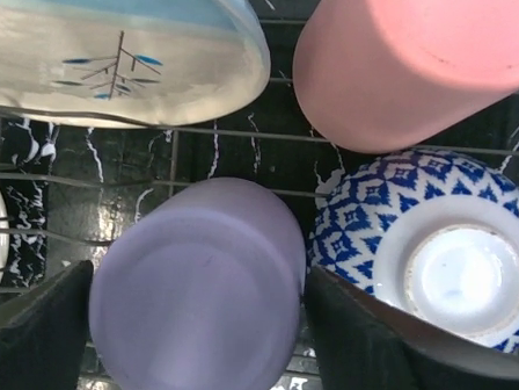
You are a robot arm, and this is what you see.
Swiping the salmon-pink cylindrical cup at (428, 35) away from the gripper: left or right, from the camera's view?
right
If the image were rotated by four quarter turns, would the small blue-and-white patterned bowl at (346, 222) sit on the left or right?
right
